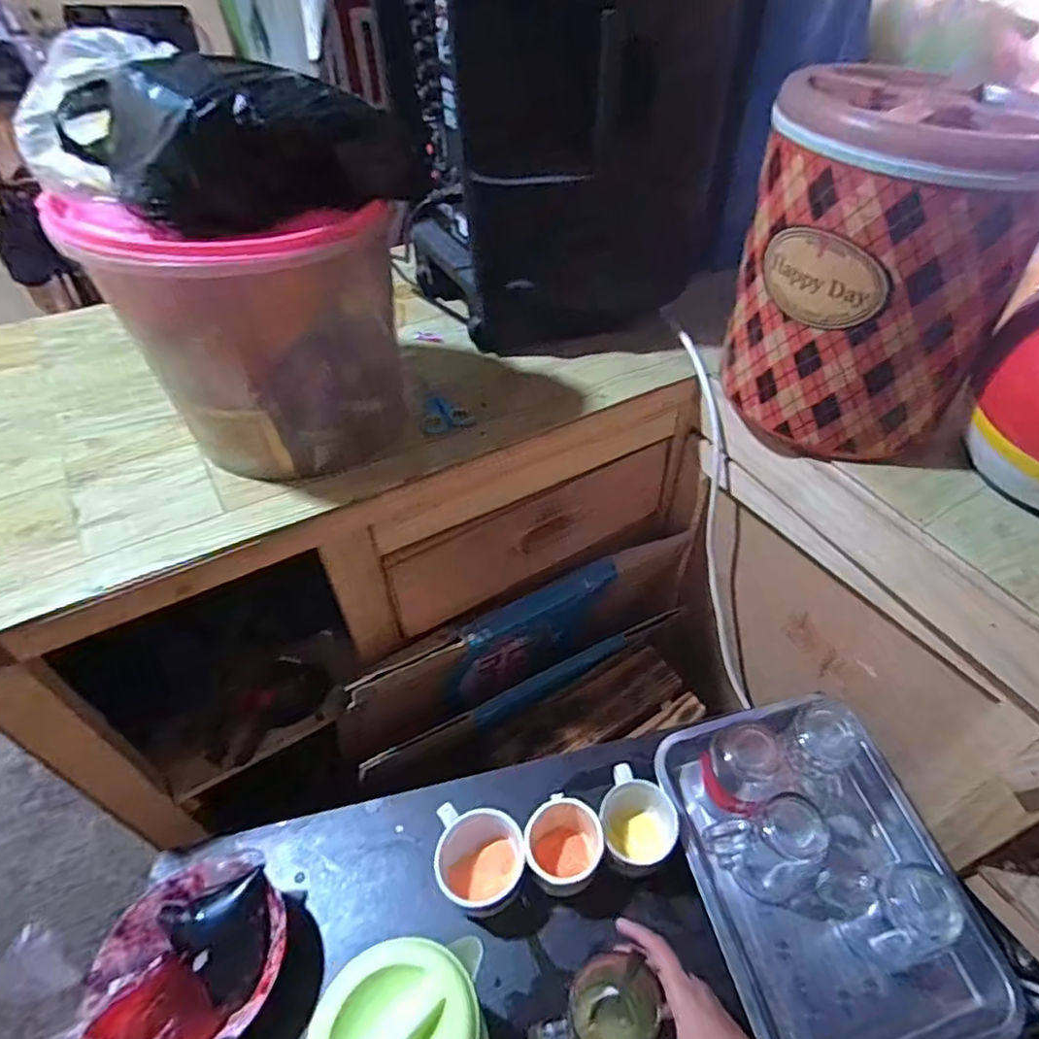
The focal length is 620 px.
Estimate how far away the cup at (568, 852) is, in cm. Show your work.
Edges: (562, 795), (562, 897)
Actual size ≈ 10.4 cm
Size in the image = 897 − 795 = 102 px
Distance from the camera = focal length × actual size ÷ size in the image = 620 × 10.4 ÷ 102 = 63.2 cm
